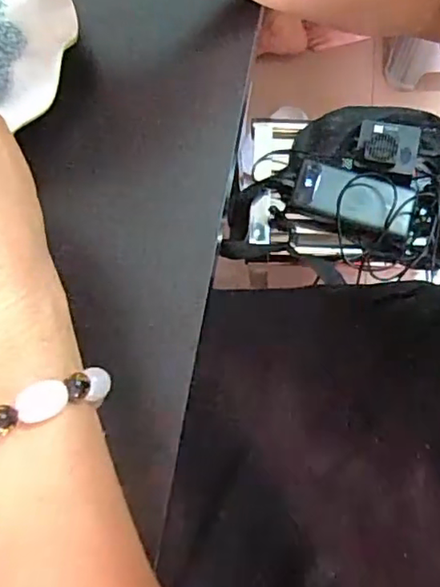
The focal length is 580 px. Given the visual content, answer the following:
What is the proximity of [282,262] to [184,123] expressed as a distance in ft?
1.213

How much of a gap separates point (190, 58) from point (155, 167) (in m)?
0.078

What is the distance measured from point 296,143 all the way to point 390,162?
133mm

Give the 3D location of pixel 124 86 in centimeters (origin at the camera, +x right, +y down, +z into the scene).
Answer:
(-5.8, -13.1, 35.3)

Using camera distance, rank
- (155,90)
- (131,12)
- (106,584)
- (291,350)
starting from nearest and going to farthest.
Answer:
(106,584)
(131,12)
(155,90)
(291,350)

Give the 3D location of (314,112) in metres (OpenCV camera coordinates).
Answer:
(0.188, -0.362, 1.096)

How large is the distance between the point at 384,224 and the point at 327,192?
7.9cm

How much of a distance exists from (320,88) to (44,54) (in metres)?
0.849

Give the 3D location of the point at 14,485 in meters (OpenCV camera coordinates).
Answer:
(-0.054, 0.049, 0.180)

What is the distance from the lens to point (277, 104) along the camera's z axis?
1069 millimetres

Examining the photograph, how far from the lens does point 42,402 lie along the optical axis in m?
0.183

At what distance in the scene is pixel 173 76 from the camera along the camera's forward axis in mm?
354

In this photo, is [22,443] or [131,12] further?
[131,12]

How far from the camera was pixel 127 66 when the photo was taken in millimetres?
345

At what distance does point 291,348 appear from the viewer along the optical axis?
1.612 feet

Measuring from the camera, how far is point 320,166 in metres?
0.705

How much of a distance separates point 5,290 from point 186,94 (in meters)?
0.219

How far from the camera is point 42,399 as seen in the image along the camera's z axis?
0.600ft

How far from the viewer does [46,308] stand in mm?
196

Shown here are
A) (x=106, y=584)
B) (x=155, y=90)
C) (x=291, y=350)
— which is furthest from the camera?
(x=291, y=350)

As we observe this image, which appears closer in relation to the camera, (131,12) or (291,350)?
(131,12)

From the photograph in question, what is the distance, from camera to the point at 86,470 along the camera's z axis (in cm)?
18.8
